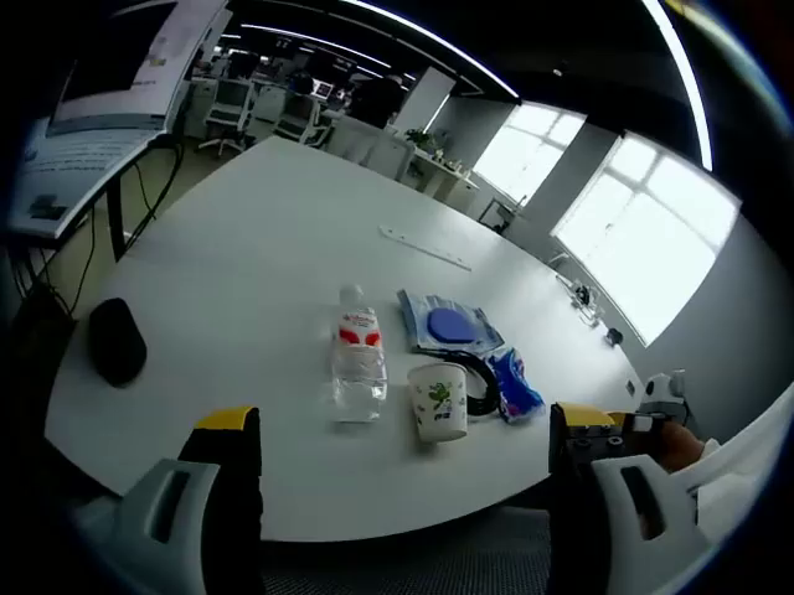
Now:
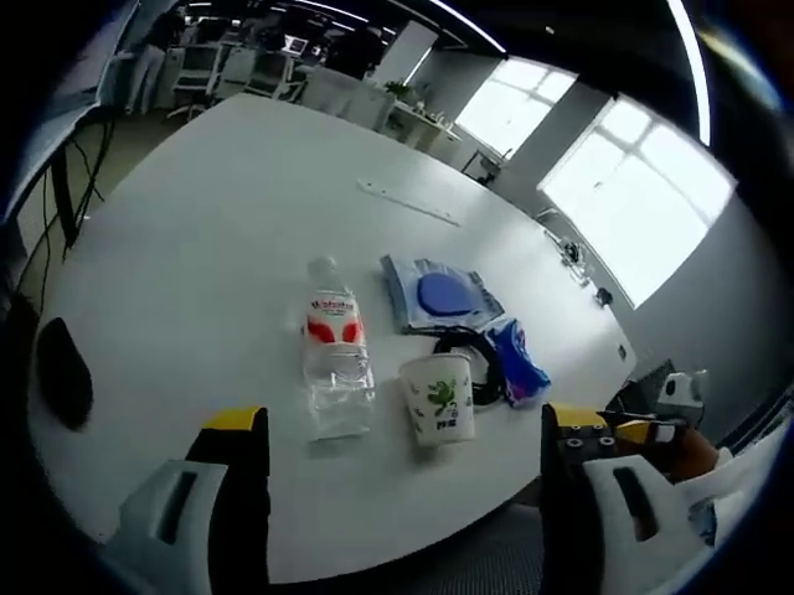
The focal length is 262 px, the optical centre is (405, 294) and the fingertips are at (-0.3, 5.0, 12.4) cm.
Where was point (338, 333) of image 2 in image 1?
[362, 338]
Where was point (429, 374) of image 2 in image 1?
[431, 377]
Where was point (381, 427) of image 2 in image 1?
[389, 420]
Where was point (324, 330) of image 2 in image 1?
[351, 335]
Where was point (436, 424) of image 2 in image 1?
[433, 416]
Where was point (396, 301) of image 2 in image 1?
[409, 327]
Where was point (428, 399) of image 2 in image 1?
[429, 396]
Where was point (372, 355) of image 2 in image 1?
[387, 360]
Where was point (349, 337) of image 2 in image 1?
[370, 342]
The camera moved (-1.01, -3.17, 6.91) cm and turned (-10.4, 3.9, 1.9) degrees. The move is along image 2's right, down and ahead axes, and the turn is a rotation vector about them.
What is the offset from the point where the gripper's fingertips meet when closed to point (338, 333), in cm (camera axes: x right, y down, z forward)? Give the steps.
Match in image 1: (362, 338)
Lens distortion: small
Corrected for the turn = (362, 338) rotated by (10.4, -3.9, -1.9) degrees = (345, 292)
Disparity in y = 292 − 333 = -41 px
Pixels from centre = 292 − 294 = -2 px
Depth = (focal length × move down − pixels from centre × move ahead) ÷ disparity = (262 × (-3.17) − (-2) × 6.91) ÷ (-41) = (-830.54 − (-13.82)) ÷ (-41) = -816.72 ÷ (-41) = 19.9 cm
Right of the camera = (x − centre x) × depth ÷ focal length = (338 − 405) × 19.9 ÷ 262 = -5.1 cm
Down from the camera = (y − centre y) × depth ÷ focal length = (333 − 294) × 19.9 ÷ 262 = 3.0 cm
From the fingertips = (right, down, depth) − fingertips = (-5.1, 3.0, 19.9) − (-0.3, 5.0, 12.4) = (-4.8, -2.0, 7.5) cm
Would closing now pinch that exact spot? no
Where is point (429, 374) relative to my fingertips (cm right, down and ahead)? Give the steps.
Match in image 1: (431, 377)
Lens distortion: small
Corrected for the turn = (431, 377) rotated by (10.4, -3.9, -1.9) degrees = (414, 326)
Disparity in y = 326 − 374 = -48 px
Pixels from centre = 326 − 294 = 32 px
Depth = (focal length × move down − pixels from centre × move ahead) ÷ disparity = (262 × (-3.17) − 32 × 6.91) ÷ (-48) = (-830.54 − 221.12) ÷ (-48) = -1051.66 ÷ (-48) = 21.9 cm
Right of the camera ≈ 2.2 cm
Down from the camera ≈ 7.0 cm
From the fingertips = (right, down, depth) − fingertips = (2.2, 7.0, 21.9) − (-0.3, 5.0, 12.4) = (2.5, 2.0, 9.5) cm
Would closing now pinch that exact spot? no
